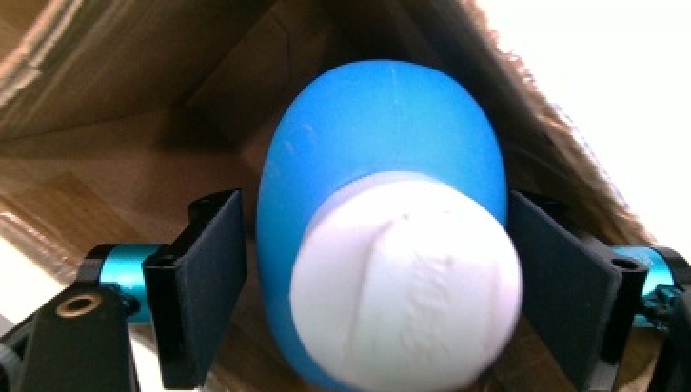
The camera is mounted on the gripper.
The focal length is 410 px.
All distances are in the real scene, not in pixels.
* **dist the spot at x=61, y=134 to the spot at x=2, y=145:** 2.2 centimeters.
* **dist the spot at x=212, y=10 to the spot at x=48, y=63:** 7.8 centimeters.
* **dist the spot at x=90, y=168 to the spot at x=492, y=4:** 21.5 centimeters.
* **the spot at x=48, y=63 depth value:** 7.8 centimeters.
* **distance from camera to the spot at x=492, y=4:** 23.0 centimeters.
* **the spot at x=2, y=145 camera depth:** 9.0 centimeters.
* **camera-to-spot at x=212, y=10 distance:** 14.4 centimeters.
